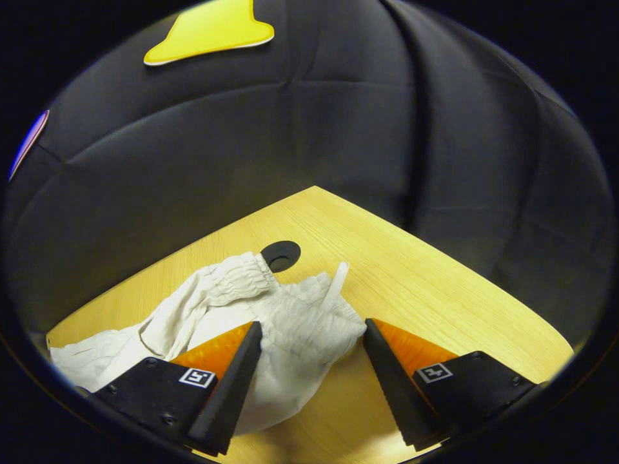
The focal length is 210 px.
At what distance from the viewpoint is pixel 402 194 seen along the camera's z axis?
583 mm

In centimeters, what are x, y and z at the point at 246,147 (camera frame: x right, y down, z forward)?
(-10.1, -15.5, 29.6)

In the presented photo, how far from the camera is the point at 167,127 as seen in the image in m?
0.21

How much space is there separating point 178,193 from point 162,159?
2.93 inches

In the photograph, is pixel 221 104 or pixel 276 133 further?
pixel 276 133

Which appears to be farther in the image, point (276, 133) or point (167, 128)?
point (276, 133)

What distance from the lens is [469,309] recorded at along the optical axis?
7.05 inches

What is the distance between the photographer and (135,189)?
237 millimetres

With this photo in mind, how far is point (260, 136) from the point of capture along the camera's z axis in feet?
0.96

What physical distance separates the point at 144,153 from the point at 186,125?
77 mm

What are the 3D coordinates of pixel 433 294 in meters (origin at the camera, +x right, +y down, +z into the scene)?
(0.154, 0.087, 0.211)

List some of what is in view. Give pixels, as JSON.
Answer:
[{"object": "white drawstring", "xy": [336, 283]}, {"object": "gathered elastic waist", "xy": [287, 309]}]

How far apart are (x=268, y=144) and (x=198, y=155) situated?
0.12m

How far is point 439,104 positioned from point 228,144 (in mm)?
547

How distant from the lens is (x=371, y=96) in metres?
0.31

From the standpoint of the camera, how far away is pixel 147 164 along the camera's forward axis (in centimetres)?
22.5

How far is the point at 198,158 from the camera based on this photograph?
27.1 centimetres
